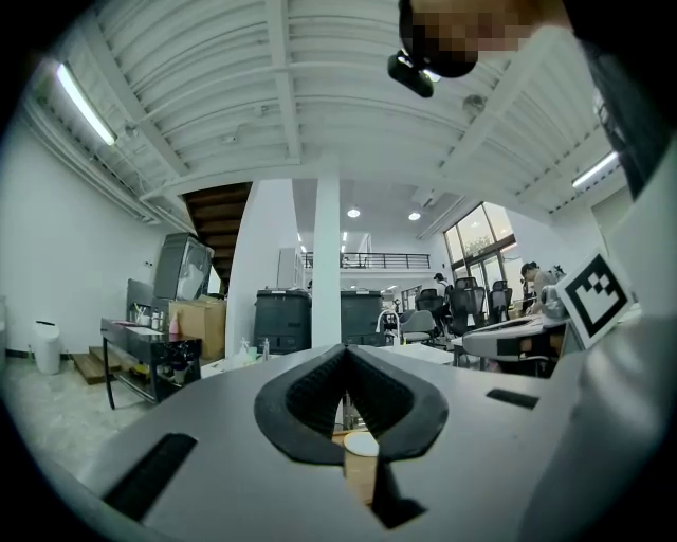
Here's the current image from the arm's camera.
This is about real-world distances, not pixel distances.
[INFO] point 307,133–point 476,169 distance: 2.29 meters
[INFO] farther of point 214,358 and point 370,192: Point 370,192
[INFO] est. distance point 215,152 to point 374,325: 2.70 meters
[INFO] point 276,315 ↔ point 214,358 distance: 0.69 meters
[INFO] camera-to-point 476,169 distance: 1.64 meters
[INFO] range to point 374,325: 1.46 meters
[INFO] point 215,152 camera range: 1.37 meters
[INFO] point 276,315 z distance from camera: 1.38 meters
